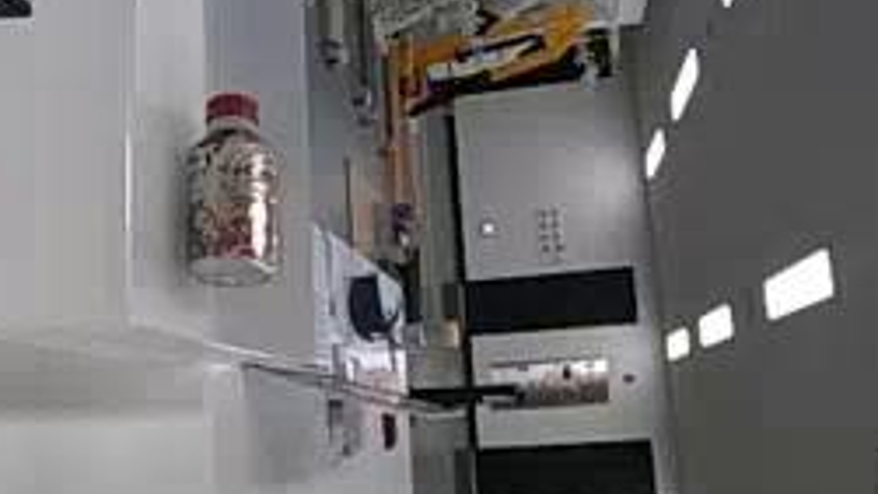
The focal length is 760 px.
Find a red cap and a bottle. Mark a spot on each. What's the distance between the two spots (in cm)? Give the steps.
Red cap: pixel (232, 103), depth ≈ 53.9 cm
Bottle: pixel (232, 159), depth ≈ 51.7 cm
Difference across the image ≈ 4.4 cm
Depth difference = 53.9 - 51.7 = 2.2 cm
Total distance = √(difference across the image² + depth difference²) = √(4.4² + 2.2²) = 4.9 cm
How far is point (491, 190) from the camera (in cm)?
1016.1
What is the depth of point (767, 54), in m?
5.12
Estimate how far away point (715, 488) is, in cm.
766.1
